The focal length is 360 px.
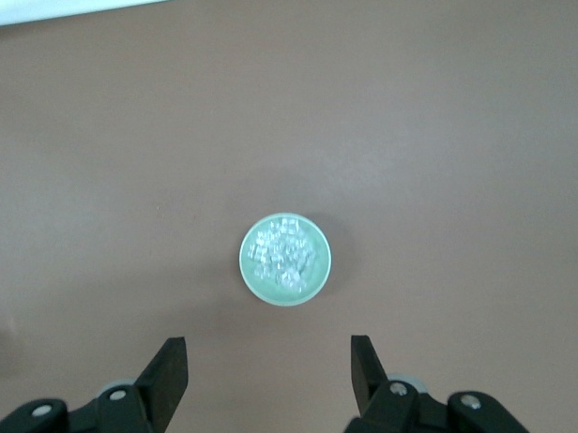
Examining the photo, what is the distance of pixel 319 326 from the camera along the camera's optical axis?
0.58 meters

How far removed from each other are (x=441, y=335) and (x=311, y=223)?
0.28 meters

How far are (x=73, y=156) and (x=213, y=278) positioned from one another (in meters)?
0.31

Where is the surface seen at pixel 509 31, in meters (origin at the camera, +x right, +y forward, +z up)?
(0.343, 0.556, 0.288)

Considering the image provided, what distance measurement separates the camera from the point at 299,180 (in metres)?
0.58

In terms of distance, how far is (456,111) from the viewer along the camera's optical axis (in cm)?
56.4

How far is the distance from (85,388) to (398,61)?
0.74 metres

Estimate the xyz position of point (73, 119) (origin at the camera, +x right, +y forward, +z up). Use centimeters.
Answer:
(-35.5, 59.6, 16.0)

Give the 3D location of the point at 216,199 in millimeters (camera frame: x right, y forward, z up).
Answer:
(-117, 588, 28)

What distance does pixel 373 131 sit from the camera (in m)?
0.57

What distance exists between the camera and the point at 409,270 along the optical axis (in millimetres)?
575

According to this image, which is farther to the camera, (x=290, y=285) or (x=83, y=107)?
(x=83, y=107)

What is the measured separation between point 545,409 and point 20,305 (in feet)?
2.88

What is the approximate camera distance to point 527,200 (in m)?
0.56

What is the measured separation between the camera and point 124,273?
59.9cm

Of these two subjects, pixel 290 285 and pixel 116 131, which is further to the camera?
pixel 116 131

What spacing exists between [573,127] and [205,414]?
0.75 meters

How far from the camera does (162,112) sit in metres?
0.59

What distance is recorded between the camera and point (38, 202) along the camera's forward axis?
60.3 centimetres

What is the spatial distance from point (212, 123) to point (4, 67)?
0.36 metres
